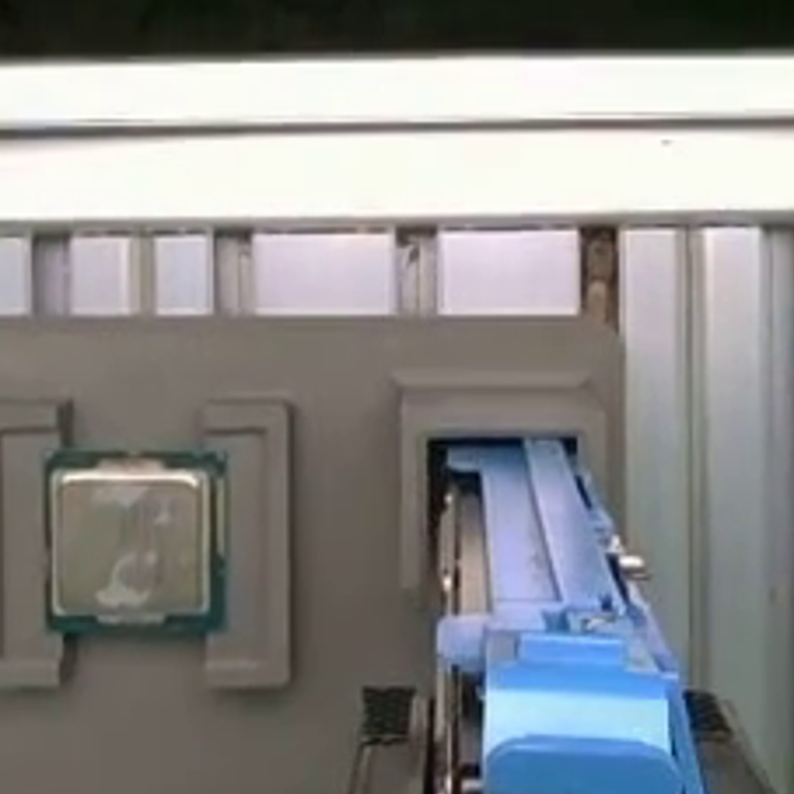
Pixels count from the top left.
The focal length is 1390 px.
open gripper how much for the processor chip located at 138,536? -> Approximately 3.6 centimeters
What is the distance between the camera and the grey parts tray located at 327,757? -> Approximately 29.5 centimeters
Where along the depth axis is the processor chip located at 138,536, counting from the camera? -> Approximately 28.2 centimeters
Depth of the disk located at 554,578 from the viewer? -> Approximately 18.0 centimeters
